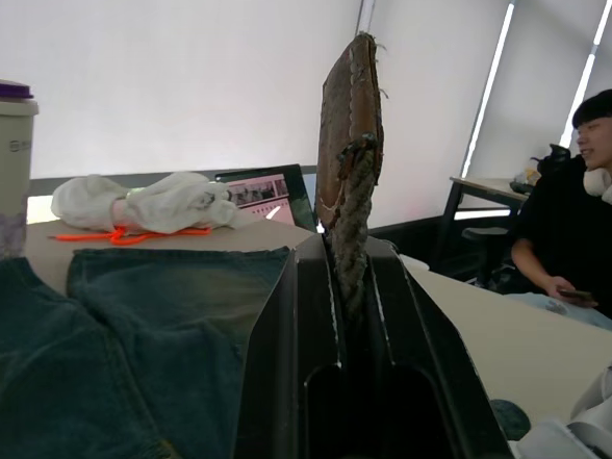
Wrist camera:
Question: If you measured from the camera, would the surface at column 7, row 334 or the surface at column 364, row 5 be closer?
Answer: Between the surface at column 7, row 334 and the surface at column 364, row 5, the one that comes first in depth is the surface at column 7, row 334.

Question: If you measured from the camera, would the surface at column 35, row 295 or the surface at column 157, row 257 be closer?
Answer: Between the surface at column 35, row 295 and the surface at column 157, row 257, the one that comes first in depth is the surface at column 35, row 295.

Question: If you measured from the camera, would the surface at column 367, row 71 or the surface at column 90, row 289 be closer?
Answer: Between the surface at column 367, row 71 and the surface at column 90, row 289, the one that comes first in depth is the surface at column 367, row 71.

